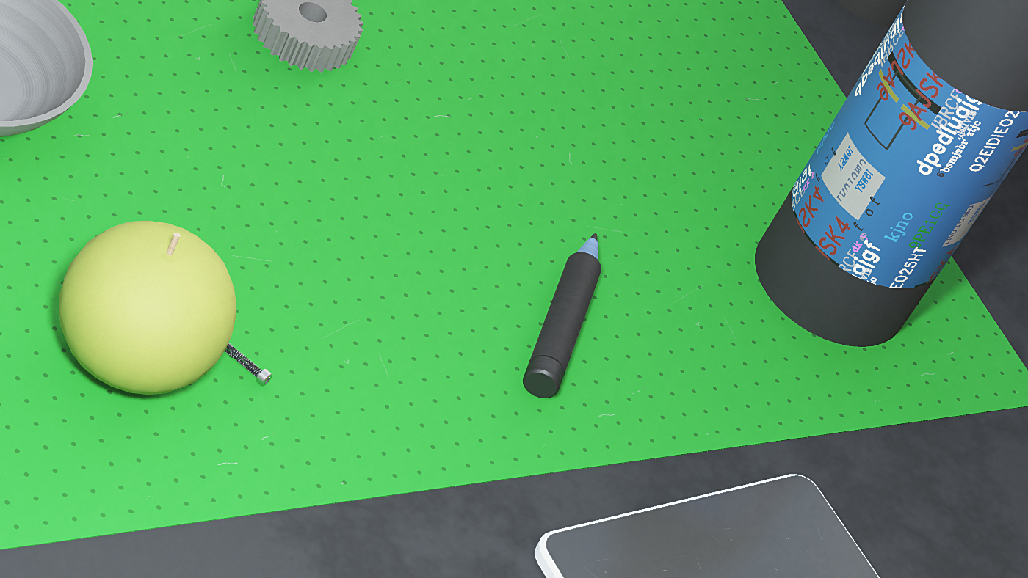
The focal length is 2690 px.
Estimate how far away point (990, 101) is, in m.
1.106
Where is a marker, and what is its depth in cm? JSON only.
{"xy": [563, 321], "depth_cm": 112.8}
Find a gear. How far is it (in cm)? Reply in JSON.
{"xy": [309, 31], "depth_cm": 119.9}
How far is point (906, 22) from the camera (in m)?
1.122
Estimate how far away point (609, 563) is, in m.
1.054
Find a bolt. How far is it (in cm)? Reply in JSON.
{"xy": [250, 365], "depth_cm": 106.1}
